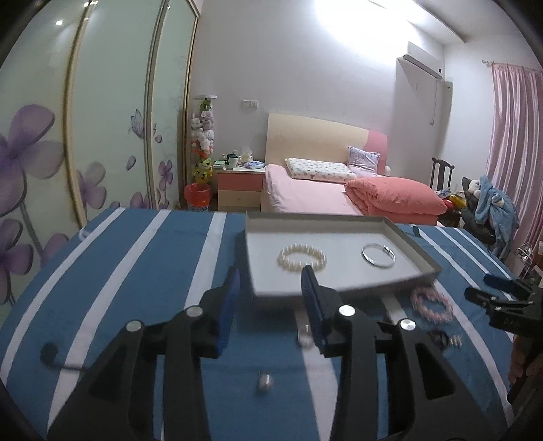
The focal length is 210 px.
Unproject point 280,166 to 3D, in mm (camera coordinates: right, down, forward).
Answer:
(100, -575, 2128)

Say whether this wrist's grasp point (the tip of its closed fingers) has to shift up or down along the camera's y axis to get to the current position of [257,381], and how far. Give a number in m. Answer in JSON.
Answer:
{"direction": "down", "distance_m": 0.111}

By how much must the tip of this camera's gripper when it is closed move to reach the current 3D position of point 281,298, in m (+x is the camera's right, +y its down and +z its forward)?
(0.012, 0.048, 0.083)

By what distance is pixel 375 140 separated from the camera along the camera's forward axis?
6.966ft

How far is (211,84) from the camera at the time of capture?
178.3 cm

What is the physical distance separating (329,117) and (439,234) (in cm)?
199.2

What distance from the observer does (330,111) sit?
202.4 cm

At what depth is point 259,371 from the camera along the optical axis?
0.159 m

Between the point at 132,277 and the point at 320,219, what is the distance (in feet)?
1.159

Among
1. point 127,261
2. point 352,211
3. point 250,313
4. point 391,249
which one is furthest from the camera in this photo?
point 352,211

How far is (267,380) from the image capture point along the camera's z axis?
0.145 m

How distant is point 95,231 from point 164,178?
1429 millimetres

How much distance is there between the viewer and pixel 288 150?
2115 mm

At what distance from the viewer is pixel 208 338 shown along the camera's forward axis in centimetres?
6.6

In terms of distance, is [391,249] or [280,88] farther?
[280,88]

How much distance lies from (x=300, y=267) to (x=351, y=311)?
0.232 m

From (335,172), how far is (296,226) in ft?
5.250

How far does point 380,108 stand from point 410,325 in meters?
2.741

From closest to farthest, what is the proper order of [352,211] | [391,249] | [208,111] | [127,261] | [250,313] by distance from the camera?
[250,313], [127,261], [391,249], [352,211], [208,111]

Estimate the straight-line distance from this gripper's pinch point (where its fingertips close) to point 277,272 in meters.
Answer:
0.168

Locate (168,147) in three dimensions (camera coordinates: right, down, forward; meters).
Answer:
(-0.898, -0.654, 1.596)

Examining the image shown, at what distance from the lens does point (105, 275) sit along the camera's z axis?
0.751ft

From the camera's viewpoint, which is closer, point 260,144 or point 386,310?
point 386,310

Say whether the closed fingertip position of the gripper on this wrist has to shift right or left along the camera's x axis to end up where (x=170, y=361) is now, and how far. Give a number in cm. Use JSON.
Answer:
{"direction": "left", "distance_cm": 3.1}

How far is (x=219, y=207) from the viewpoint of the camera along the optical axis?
2045 millimetres

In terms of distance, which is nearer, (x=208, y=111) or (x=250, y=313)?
(x=250, y=313)

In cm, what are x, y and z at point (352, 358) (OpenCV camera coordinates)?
(2.6, 4.3, 5.1)
